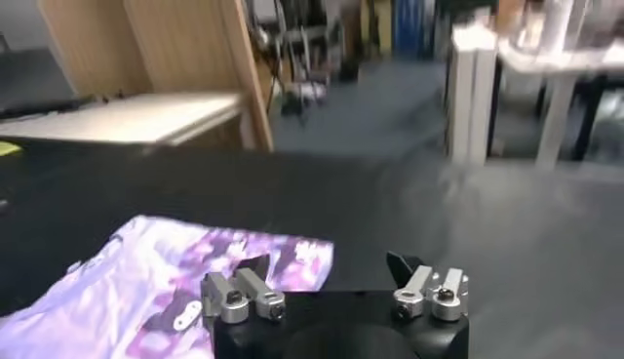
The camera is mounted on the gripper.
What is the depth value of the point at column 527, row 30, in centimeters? Somewhere near 115.0 cm.
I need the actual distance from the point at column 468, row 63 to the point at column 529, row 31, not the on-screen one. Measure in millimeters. ~257 mm
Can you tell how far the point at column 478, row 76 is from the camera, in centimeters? Maybe 114.4 cm.
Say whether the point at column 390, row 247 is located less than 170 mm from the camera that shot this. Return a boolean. False
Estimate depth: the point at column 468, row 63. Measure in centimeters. It's 113.6 cm away.
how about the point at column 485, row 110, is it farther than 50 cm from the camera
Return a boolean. True
